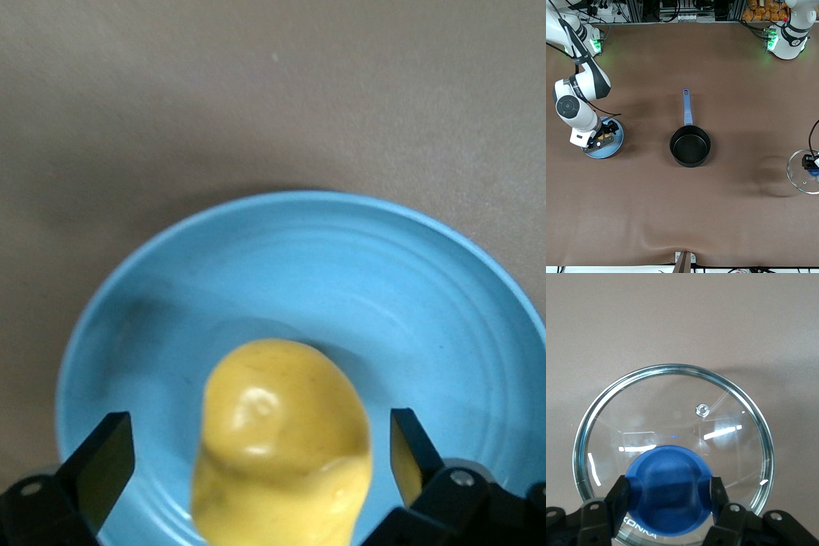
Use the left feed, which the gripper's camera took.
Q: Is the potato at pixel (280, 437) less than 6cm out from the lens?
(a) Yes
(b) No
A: (b)
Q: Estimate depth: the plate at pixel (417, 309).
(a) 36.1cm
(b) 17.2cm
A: (b)
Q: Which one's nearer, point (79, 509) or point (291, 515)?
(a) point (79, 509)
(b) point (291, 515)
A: (a)
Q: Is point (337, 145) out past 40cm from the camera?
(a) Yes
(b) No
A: (b)
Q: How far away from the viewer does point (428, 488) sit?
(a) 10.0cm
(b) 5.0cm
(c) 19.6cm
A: (a)
